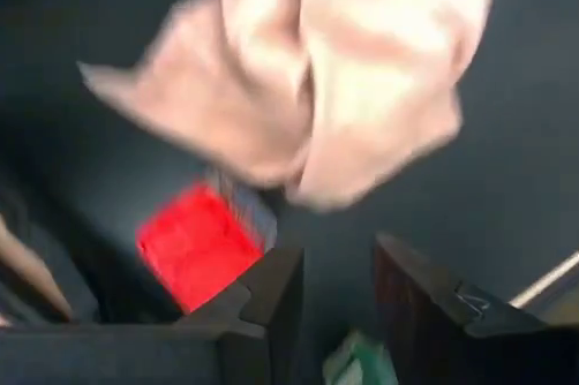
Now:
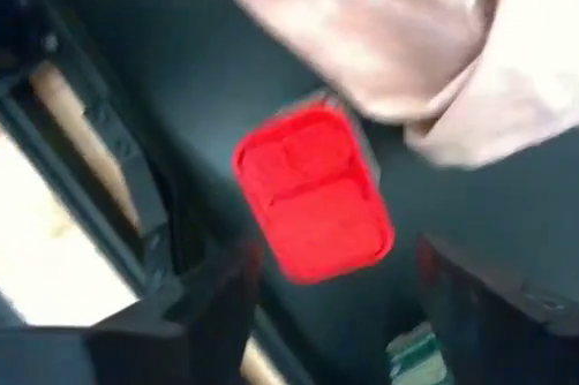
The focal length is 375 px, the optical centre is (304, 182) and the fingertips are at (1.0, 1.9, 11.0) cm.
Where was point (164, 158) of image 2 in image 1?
[91, 254]
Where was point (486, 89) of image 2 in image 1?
[327, 149]
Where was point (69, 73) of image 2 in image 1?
out of view
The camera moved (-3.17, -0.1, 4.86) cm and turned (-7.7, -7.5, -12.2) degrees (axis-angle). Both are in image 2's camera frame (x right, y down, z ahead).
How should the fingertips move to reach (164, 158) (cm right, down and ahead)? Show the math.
Match in image 1: (91, 254)
Lens distortion: small, but the shift is too small to rely on once the turn is undone
Depth by eye ≈ 22.3 cm
Right of the camera = (x - centre x) × depth / focal length = (164 - 304) × 22.3 / 375 = -8.3 cm
Down from the camera = (y - centre y) × depth / focal length = (158 - 182) × 22.3 / 375 = -1.4 cm
From the fingertips = (right, down, depth) - fingertips = (-8.3, -1.4, 22.3) - (1.0, 1.9, 11.0) = (-9.3, -3.3, 11.3) cm
If I closed now, would that point be between the fingertips? no
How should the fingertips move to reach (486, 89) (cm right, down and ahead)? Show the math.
Match in image 1: (327, 149)
Lens distortion: small
Corrected for the turn = (327, 149) rotated by (7.7, 7.5, 12.2) degrees = (390, 108)
Shift in x = 390 - 486 = -96 px
Pixels from centre = 390 - 304 = 86 px
Depth = (focal length × move right - pixels from centre × move ahead) / shift = (375 × (-3.17) - 86 × 4.86) / (-96) = (-1188.75 - 417.96) / (-96) = -1606.71 / (-96) = 16.7 cm
Right of the camera = (x - centre x) × depth / focal length = (486 - 304) × 16.7 / 375 = 8.1 cm
Down from the camera = (y - centre y) × depth / focal length = (89 - 182) × 16.7 / 375 = -4.1 cm
From the fingertips = (right, down, depth) - fingertips = (8.1, -4.1, 16.7) - (1.0, 1.9, 11.0) = (7.1, -6.0, 5.7) cm
If I closed now, would that point be between the fingertips? no
